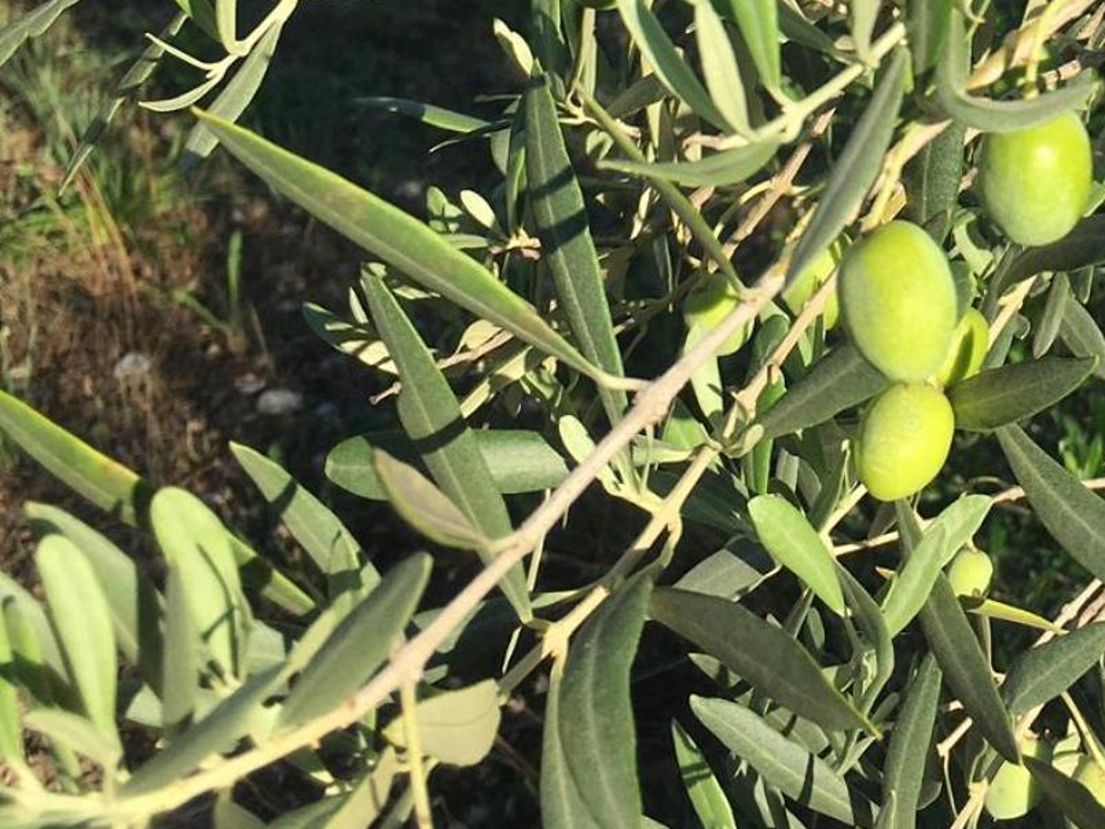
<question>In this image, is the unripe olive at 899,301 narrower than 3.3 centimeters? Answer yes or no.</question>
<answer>Yes.</answer>
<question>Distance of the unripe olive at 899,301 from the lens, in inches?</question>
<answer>16.5 inches.</answer>
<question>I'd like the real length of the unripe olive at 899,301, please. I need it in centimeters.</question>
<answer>2.6 centimeters.</answer>
